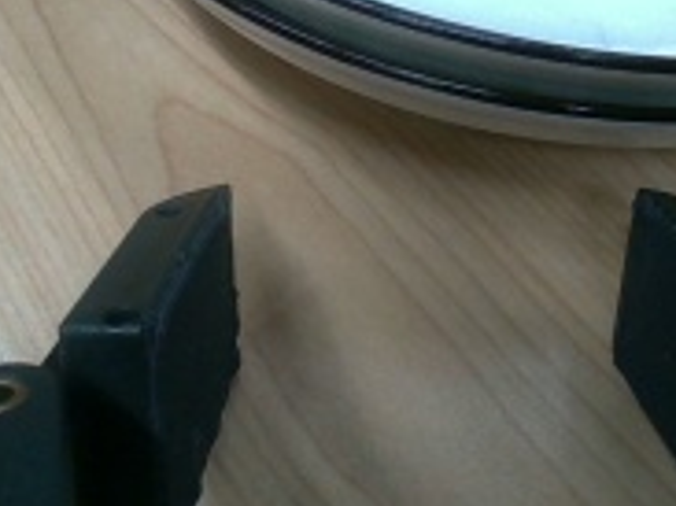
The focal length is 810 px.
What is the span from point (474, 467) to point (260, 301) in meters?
0.04

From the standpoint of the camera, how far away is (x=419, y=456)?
10.2 centimetres

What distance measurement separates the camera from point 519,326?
0.11 metres

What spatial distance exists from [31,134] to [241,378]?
53 millimetres

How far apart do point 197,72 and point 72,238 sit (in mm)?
35

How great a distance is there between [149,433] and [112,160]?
6.5cm

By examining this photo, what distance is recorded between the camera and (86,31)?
0.14 meters

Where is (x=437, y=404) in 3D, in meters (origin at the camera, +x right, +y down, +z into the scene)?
(0.013, 0.020, 0.105)

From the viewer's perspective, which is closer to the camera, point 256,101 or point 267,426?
point 267,426

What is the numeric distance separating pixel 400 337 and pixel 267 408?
2.0 cm

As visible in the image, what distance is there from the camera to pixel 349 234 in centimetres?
11.6

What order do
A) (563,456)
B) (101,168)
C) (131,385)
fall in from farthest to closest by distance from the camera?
1. (101,168)
2. (563,456)
3. (131,385)

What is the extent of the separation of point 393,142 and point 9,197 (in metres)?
0.06

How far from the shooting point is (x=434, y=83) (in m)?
0.09

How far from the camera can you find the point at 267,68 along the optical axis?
0.429 feet

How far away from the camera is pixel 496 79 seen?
0.284 feet

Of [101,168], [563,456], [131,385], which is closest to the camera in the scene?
[131,385]

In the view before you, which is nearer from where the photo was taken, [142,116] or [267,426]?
[267,426]

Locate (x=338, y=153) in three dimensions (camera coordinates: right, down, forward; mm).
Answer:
(0, -15, 123)

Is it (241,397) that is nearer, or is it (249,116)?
(241,397)

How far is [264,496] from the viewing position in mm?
100

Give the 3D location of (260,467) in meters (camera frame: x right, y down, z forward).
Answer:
(-0.010, 0.027, 0.101)

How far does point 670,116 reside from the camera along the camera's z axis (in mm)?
86
